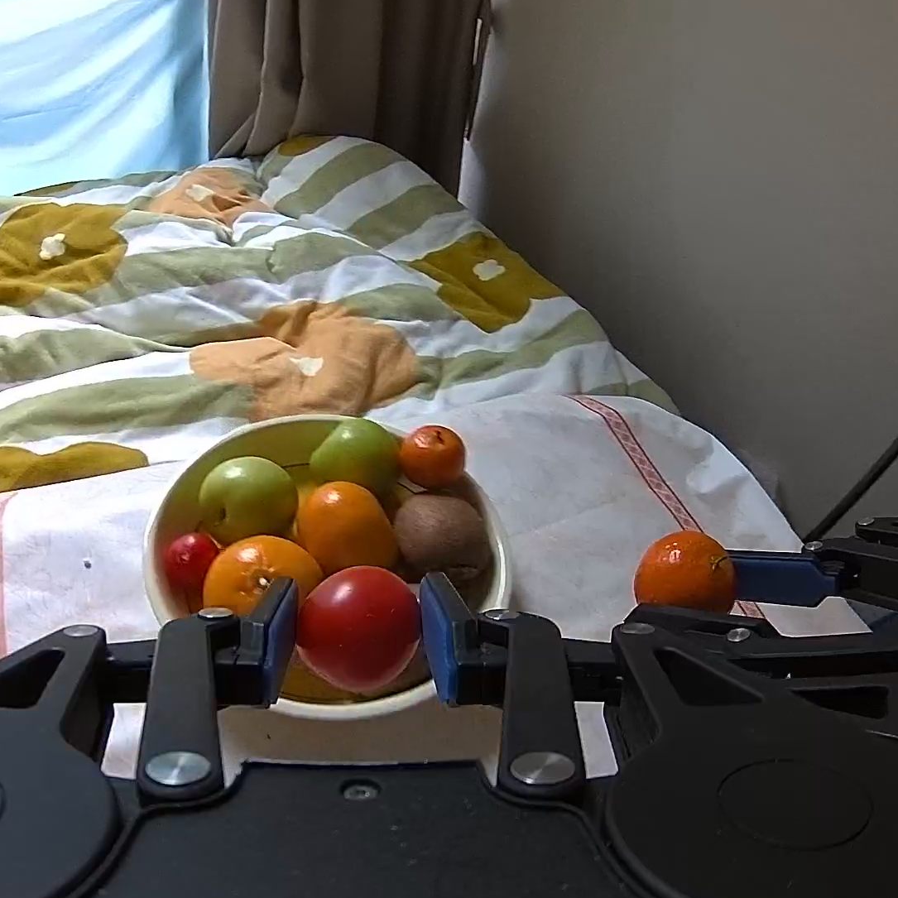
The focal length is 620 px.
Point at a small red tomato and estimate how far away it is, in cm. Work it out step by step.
Location: (188, 558)
Opposite edges: (176, 593), (198, 532)
Size in pixels = √((198 - 176)² + (593 - 532)²) = 65 px
True size ≈ 3.4 cm
Depth = focal length · true size / size in pixels = 620 · 3.4 / 65 = 32.4 cm
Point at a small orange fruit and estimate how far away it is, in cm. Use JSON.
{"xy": [684, 569], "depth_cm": 17.7}
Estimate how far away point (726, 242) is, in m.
0.806
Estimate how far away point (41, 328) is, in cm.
74.4
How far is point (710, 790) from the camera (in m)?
0.052
